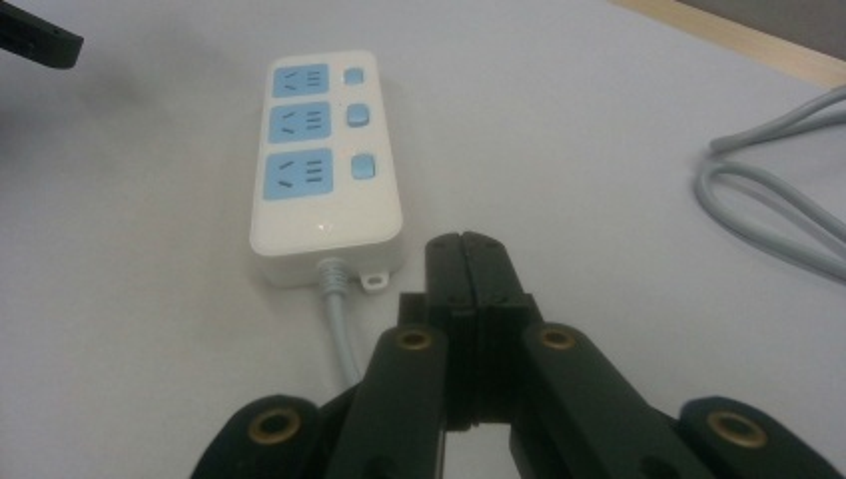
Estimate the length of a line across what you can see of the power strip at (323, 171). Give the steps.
Physical size ≈ 7.0 cm
Opposite edges: (258, 171), (394, 171)
Size in the image = 394 - 258 = 136 px
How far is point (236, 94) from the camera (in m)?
0.311
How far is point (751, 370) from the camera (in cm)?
18.9
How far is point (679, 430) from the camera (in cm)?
5.7
